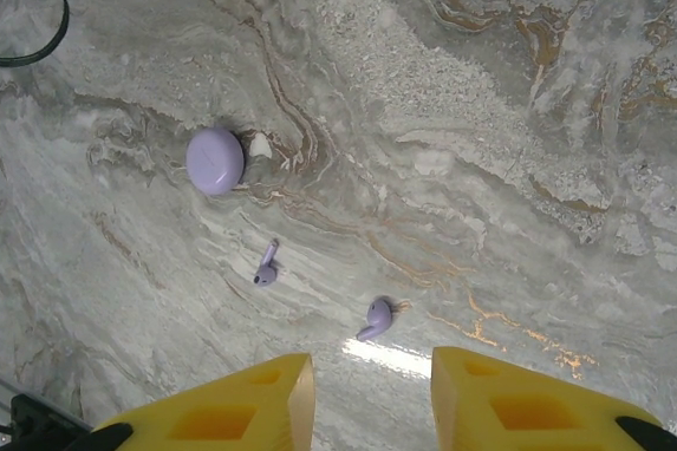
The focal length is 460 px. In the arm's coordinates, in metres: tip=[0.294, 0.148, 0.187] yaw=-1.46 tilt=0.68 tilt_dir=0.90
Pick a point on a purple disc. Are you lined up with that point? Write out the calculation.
Purple disc: at (215, 161)
Going straight down, the gripper lands at: (535, 262)
Error right in the image: about -0.213 m
Error up in the image: about 0.061 m
Image right, in the arm's axes = (cos(yaw), sin(yaw)) = (cos(-1.46), sin(-1.46)) = (0.111, -0.994)
Image up, in the arm's axes = (-sin(yaw), cos(yaw)) = (0.994, 0.111)
Move = error right * image right + error up * image up = -0.213 * (0.111, -0.994) + 0.061 * (0.994, 0.111) = (0.037, 0.218) m
New position = tip + move = (0.294, 0.148) + (0.037, 0.218) = (0.331, 0.366) m
Length of the move = sqrt(0.037^2 + 0.218^2) = 0.221 m
Lined up (within 0.02 m)? 0.221 >= 0.02, so no
